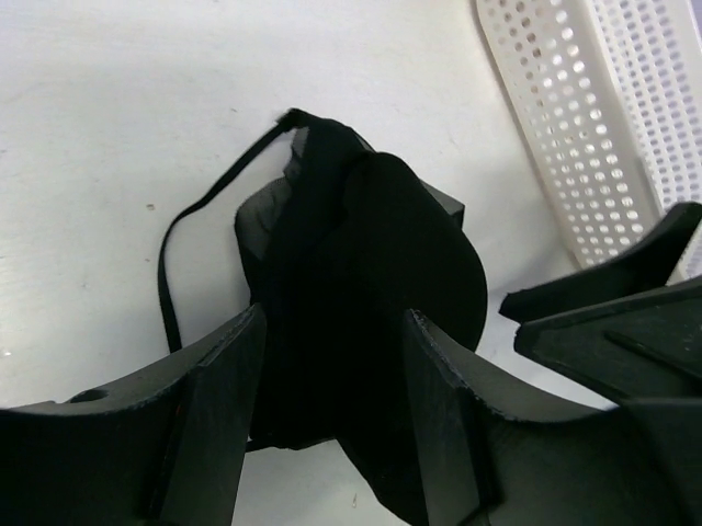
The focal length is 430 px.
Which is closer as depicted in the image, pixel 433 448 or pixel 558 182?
pixel 433 448

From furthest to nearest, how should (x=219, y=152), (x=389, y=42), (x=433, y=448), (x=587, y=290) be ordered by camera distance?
1. (x=389, y=42)
2. (x=587, y=290)
3. (x=219, y=152)
4. (x=433, y=448)

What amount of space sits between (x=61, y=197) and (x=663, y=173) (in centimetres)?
55.5

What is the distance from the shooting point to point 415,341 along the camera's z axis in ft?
0.416

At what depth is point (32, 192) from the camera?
6.20 inches

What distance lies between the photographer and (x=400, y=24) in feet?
0.946

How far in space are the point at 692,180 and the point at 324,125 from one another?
0.451 m

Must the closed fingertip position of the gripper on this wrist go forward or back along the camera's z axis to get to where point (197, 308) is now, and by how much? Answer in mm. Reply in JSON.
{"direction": "forward", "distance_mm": 40}

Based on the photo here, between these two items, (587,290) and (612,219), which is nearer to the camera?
(587,290)

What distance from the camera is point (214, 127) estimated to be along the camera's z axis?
0.665 feet

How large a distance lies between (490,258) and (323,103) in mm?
168

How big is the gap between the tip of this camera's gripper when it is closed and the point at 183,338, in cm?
7.5

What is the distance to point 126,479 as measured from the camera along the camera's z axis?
0.201 ft

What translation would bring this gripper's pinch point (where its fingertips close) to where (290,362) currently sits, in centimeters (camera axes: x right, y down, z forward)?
(-2.0, 2.4, 3.8)

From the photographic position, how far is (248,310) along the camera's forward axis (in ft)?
0.461

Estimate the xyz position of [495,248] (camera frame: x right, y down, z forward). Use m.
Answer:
(0.111, -0.013, 0.325)

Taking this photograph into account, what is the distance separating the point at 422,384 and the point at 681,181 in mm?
503

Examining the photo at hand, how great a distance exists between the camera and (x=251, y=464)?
196mm

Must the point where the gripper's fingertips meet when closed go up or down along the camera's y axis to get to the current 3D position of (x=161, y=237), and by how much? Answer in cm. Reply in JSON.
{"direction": "up", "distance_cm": 3.0}

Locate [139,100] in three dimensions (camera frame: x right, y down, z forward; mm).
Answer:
(-90, -72, 184)

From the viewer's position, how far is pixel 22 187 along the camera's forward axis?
156 mm

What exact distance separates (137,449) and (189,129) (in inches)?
6.51

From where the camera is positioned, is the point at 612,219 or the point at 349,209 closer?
the point at 349,209

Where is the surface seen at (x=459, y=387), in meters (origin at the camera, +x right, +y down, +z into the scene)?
(0.021, 0.023, 0.081)

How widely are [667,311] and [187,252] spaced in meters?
0.198

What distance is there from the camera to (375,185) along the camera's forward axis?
0.674ft

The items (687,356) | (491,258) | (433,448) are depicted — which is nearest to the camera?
(433,448)
